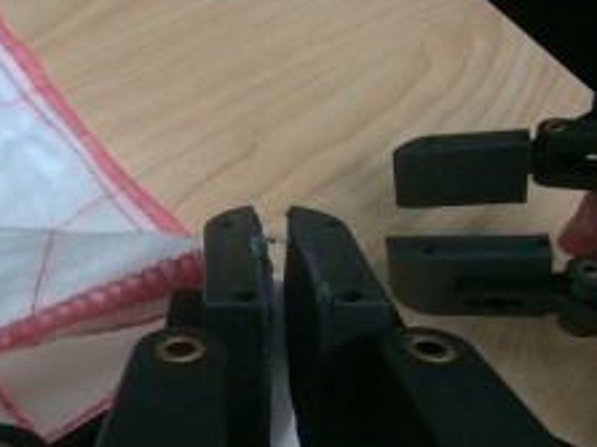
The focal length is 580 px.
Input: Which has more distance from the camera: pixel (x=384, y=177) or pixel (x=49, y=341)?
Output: Pixel (x=384, y=177), I'd say.
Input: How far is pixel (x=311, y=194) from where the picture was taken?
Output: Somewhere near 21.8 cm.
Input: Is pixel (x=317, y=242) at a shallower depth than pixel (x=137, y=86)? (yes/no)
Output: Yes
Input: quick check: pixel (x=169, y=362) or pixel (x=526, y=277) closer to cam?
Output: Closer: pixel (x=169, y=362)
